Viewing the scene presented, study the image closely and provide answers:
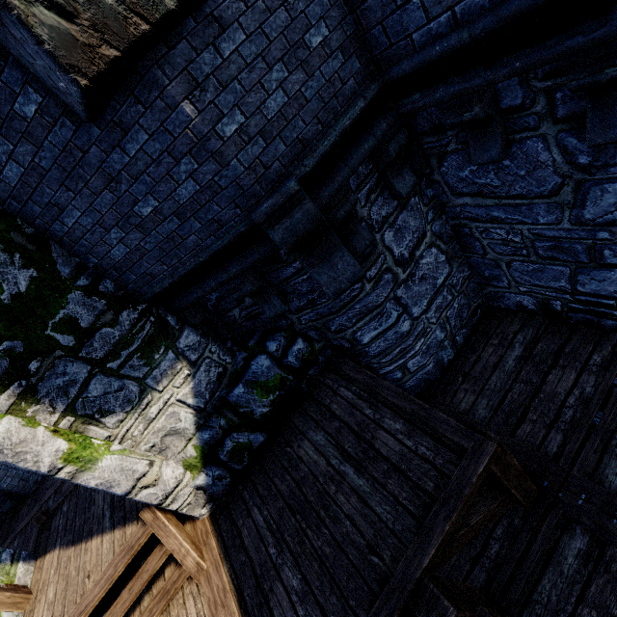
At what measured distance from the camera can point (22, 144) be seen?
2.43 m

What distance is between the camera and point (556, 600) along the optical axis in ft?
10.8

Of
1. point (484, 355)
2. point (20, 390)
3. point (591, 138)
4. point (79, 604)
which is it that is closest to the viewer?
point (591, 138)

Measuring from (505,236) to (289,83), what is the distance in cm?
344

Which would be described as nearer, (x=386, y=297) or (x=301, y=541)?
(x=301, y=541)

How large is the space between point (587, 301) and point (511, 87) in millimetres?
3121

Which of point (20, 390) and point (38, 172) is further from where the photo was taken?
point (20, 390)

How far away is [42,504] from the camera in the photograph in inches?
305

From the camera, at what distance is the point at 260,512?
375 centimetres

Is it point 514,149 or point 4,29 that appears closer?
point 4,29

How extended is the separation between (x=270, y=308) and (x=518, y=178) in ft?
10.6

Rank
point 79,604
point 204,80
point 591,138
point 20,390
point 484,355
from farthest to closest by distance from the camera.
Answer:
point 484,355
point 79,604
point 20,390
point 591,138
point 204,80

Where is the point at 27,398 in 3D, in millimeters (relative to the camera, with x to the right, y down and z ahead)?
(-2852, 915, 3131)

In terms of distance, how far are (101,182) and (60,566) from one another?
5795 millimetres

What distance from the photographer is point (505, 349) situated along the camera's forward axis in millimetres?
5180

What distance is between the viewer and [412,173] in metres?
3.88

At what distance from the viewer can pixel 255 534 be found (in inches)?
142

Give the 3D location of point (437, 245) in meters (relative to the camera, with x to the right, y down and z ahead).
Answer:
(1.97, -0.97, 4.73)

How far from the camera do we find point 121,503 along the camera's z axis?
4.72 meters

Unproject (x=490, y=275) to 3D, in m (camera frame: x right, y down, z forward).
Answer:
(3.01, -0.55, 5.11)

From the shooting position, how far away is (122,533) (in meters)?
4.26

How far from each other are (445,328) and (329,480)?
3270mm

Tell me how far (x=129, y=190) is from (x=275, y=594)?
4.07 meters
